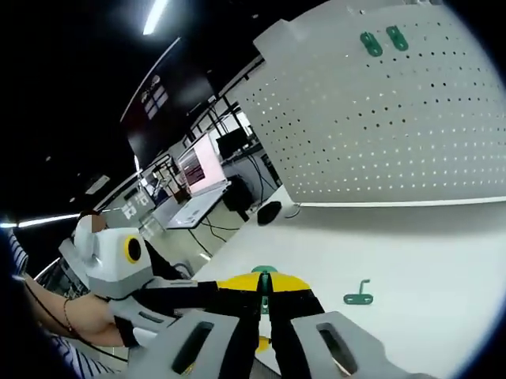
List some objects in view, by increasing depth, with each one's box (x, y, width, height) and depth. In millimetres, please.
- large black screen: [122, 39, 91, 128]; 488 mm
- black computer mouse: [257, 201, 24, 25]; 536 mm
- laptop: [158, 134, 71, 95]; 748 mm
- black monitor: [217, 128, 31, 31]; 2921 mm

